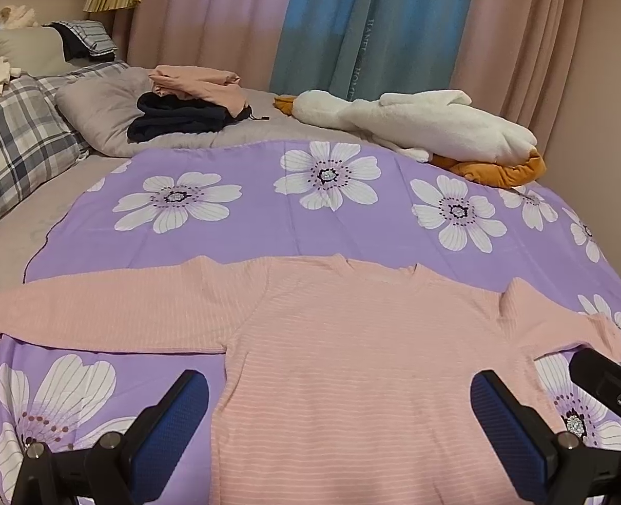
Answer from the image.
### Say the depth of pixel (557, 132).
Looks like 1.256 m.

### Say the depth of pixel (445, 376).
Looks like 0.290 m.

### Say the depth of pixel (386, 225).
Looks like 0.562 m.

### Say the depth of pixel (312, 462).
Looks like 0.205 m.

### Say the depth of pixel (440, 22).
Looks like 1.090 m.

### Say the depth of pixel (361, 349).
Looks like 0.312 m.

